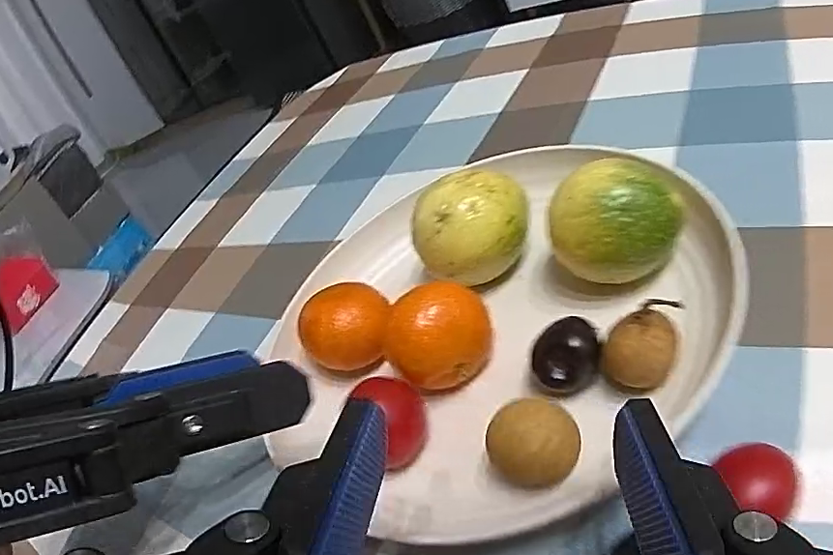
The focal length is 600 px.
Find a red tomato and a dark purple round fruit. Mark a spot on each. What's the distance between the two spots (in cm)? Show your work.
Red tomato: pixel (403, 405), depth: about 20.3 cm
Dark purple round fruit: pixel (565, 358), depth: about 19.5 cm
Offset in the image plane: about 5.8 cm
Depth offset = 20.3 - 19.5 = 0.8 cm
Total distance = sqrt(offset in the image plane^2 + depth offset^2) = sqrt(5.8^2 + 0.8^2) = 5.9 cm
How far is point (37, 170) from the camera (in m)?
1.38
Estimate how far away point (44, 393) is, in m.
0.15
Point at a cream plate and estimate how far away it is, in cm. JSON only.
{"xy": [447, 497], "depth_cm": 19.3}
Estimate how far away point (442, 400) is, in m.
0.23
